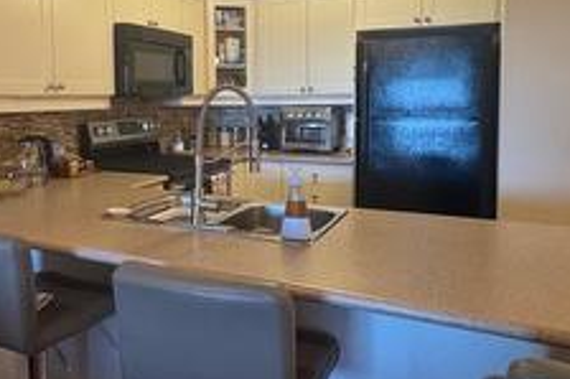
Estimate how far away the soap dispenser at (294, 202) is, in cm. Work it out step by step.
Edge pixels: (296, 171), (296, 241)
True size ~ 20.7 cm
Size in pixels = 241 - 171 = 70 px
Focal length ~ 520 px
Depth = focal length * true size / size in pixels = 520 * 20.7 / 70 = 153.8 cm
